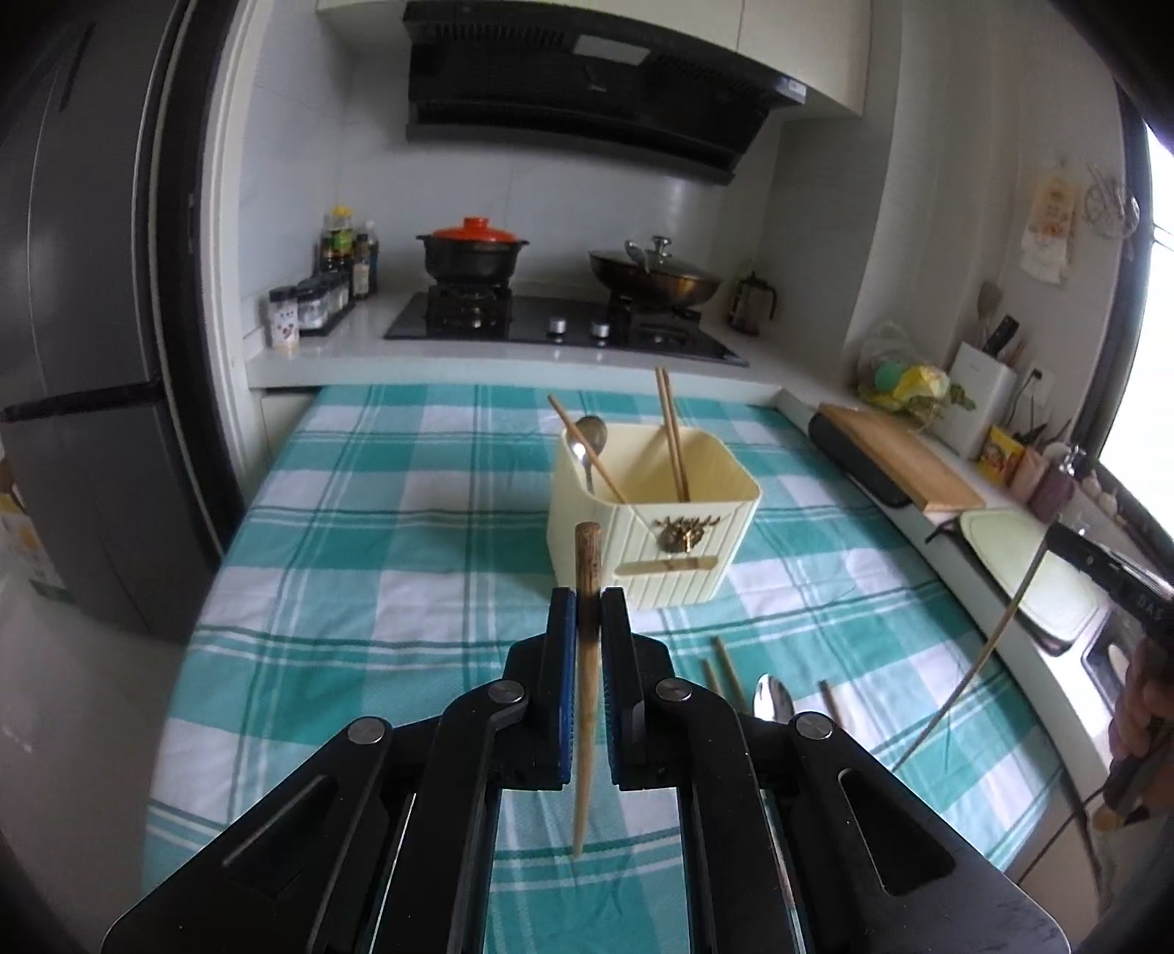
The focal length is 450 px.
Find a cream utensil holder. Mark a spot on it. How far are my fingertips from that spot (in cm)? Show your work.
Where the fingertips would meet: pixel (582, 604), depth ≈ 13.1 cm
Cream utensil holder: pixel (674, 564), depth ≈ 37.8 cm
Ahead = object depth - fingertip depth = 37.8 - 13.1 = 24.7 cm
Right of the fingertips ≈ 7.8 cm
Down from the fingertips ≈ 3.2 cm
Total distance = sqrt(ahead^2 + right^2 + down^2) = sqrt(24.7^2 + 7.8^2 + 3.2^2) = 26.1 cm
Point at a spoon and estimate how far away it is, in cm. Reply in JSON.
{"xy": [593, 428], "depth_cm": 41.5}
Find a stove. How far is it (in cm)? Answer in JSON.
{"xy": [450, 312], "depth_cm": 87.5}
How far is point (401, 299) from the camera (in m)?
1.016
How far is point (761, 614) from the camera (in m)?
0.422
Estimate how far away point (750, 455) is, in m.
0.703
